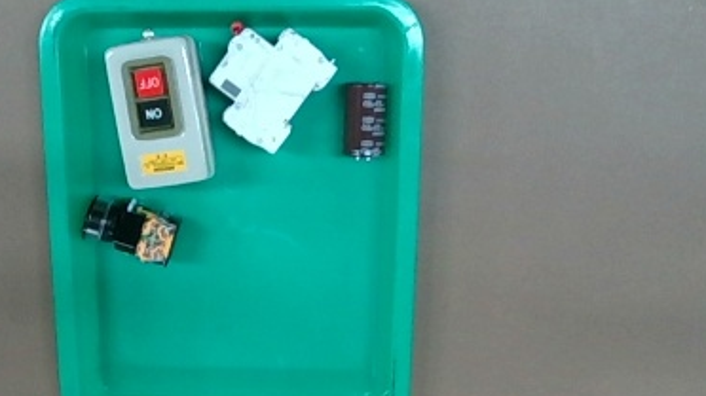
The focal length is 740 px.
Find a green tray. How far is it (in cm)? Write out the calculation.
Location: (270, 334)
Edge pixels: (50, 216), (416, 216)
Span in the image = 416 - 50 = 366 px
True span ≈ 26.1 cm
Depth = focal length · true span / span in the image = 740 · 26.1 / 366 = 52.8 cm
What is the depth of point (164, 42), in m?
0.480
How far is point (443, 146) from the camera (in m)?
0.529
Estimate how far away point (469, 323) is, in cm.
55.6
